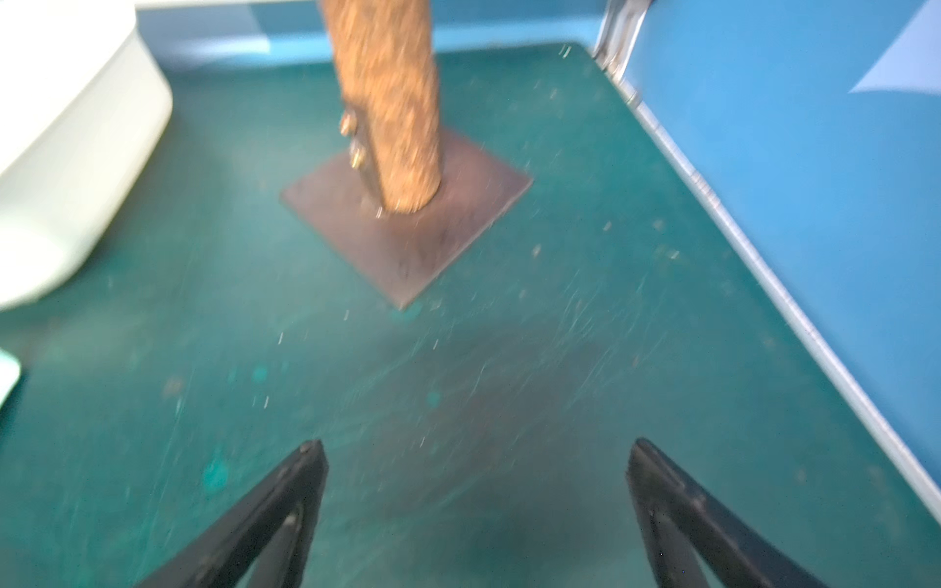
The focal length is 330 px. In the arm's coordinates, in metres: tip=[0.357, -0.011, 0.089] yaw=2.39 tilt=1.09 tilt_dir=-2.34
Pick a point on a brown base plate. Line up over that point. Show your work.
Brown base plate: at (407, 224)
Going straight down, the gripper lands at: (467, 497)
Gap right in the image ~ -0.047 m
Gap up in the image ~ 0.166 m
Image right, in the arm's axes = (cos(yaw), sin(yaw)) = (cos(2.39), sin(2.39)) = (-0.731, 0.683)
Image up, in the arm's axes = (-sin(yaw), cos(yaw)) = (-0.683, -0.731)
Move = gap right * image right + gap up * image up = -0.047 * (-0.731, 0.683) + 0.166 * (-0.683, -0.731) = (-0.079, -0.153) m
Target = tip + move = (0.357, -0.011) + (-0.079, -0.153) = (0.278, -0.164) m
Distance to move = sqrt((-0.079)**2 + (-0.153)**2) = 0.172 m
Lined up before the move (within 0.02 m)? 0.172 >= 0.02, so no
